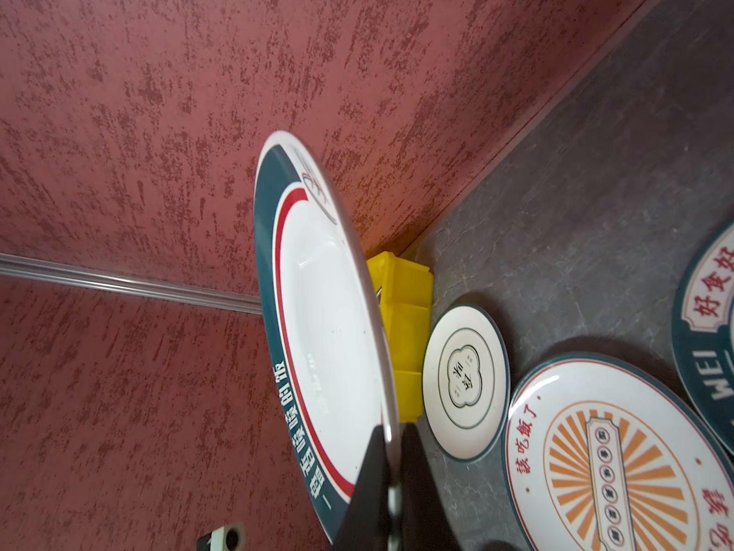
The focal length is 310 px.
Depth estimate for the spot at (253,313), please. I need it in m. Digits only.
0.914

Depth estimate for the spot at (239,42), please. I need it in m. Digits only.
0.336

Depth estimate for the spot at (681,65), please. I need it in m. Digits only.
0.237

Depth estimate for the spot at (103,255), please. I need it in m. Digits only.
0.713

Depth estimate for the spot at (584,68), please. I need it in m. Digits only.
0.328

